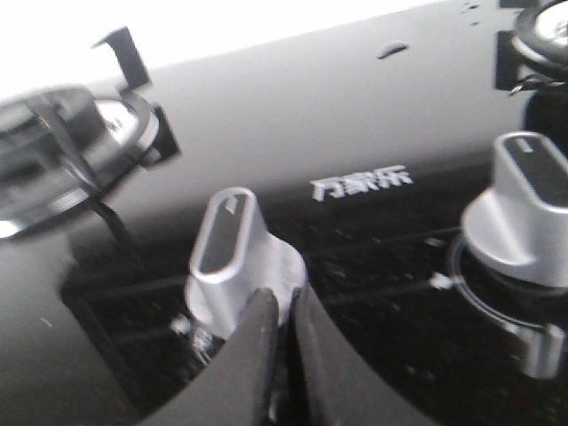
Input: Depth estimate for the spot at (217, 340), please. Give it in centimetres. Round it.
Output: 16 centimetres
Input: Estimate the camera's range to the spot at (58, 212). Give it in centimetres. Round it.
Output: 25 centimetres
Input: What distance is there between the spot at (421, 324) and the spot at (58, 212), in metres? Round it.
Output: 0.21 metres
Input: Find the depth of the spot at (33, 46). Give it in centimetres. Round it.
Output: 54 centimetres
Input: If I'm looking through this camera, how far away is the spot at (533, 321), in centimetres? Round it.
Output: 14 centimetres
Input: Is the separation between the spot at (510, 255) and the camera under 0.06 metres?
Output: No
